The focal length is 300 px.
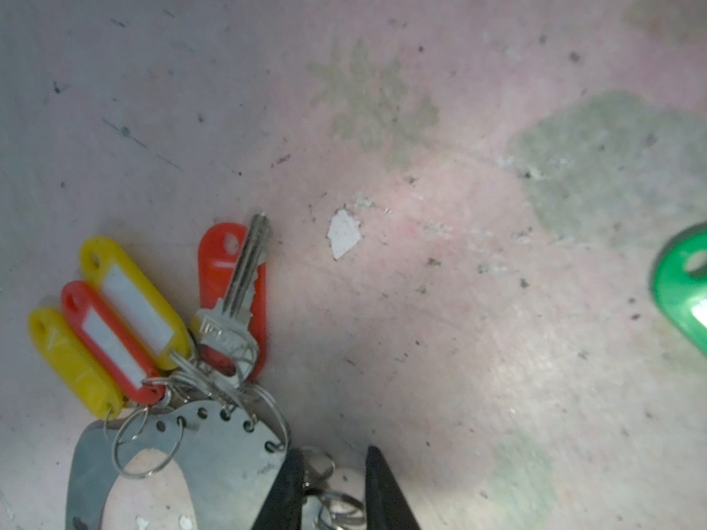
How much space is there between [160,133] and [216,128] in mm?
19

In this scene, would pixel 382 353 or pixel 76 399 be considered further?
pixel 76 399

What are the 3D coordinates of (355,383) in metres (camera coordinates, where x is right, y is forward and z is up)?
(0.000, 0.091, -0.035)

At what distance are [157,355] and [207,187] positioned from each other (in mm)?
54

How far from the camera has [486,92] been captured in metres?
0.076

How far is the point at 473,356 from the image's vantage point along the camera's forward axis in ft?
0.277

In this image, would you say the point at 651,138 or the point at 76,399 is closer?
the point at 651,138

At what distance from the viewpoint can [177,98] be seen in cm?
8.6

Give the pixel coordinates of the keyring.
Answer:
(203, 458)

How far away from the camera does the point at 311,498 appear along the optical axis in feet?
0.324

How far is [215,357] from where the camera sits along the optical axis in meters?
0.093

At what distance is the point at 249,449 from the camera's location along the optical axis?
10.0 centimetres

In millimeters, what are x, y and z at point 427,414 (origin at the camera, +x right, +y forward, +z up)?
(22, 89, -43)

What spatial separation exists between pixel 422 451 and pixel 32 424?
0.165m

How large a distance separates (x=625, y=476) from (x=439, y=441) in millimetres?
49

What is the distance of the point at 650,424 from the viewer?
0.080 meters

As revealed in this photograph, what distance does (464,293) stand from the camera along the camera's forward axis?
8.2 cm
